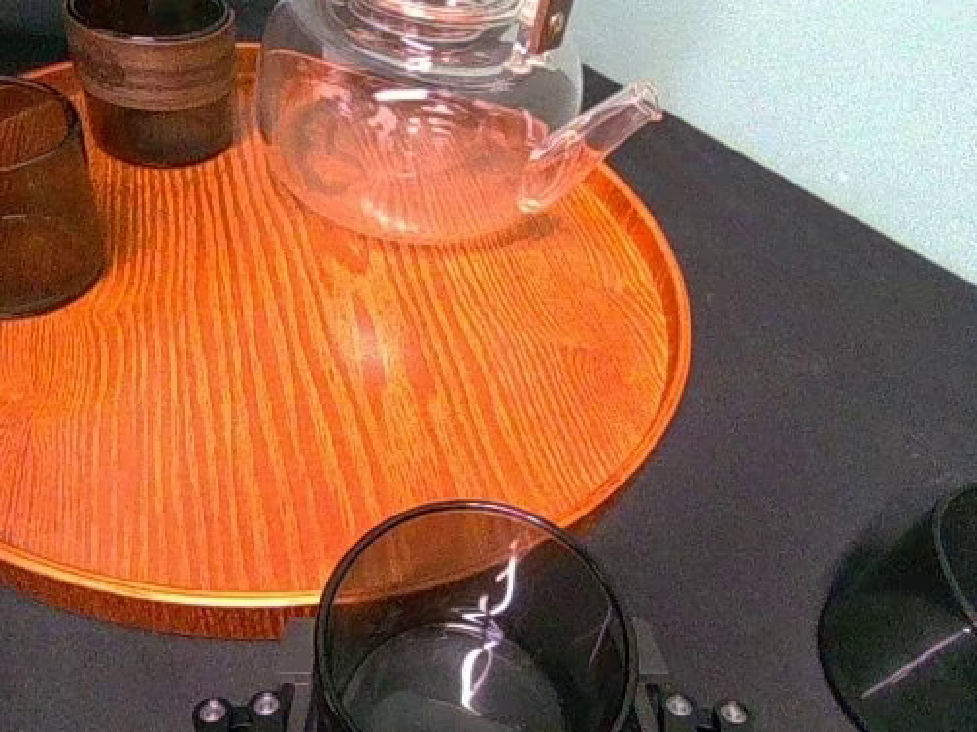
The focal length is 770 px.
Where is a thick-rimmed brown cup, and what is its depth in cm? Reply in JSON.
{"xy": [152, 39], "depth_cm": 30.7}
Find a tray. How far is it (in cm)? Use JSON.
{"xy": [160, 453], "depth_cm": 24.3}
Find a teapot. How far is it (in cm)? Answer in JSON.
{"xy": [420, 84], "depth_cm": 28.8}
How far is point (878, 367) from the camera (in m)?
0.328
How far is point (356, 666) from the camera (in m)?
0.192
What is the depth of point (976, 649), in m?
0.181
